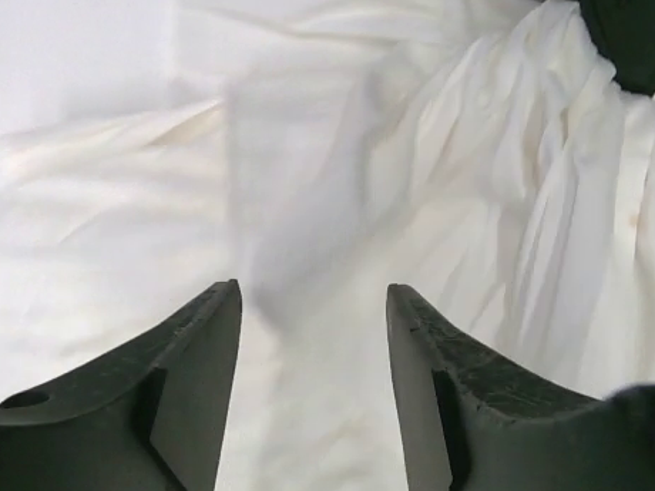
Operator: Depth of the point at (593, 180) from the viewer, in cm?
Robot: 19 centimeters
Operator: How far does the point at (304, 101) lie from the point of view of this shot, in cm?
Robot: 24 centimeters
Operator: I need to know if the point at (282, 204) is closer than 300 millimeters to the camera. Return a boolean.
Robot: True
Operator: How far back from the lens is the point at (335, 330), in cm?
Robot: 24 centimeters
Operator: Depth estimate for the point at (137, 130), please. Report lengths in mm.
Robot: 261 millimeters
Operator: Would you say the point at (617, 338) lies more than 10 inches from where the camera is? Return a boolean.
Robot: False
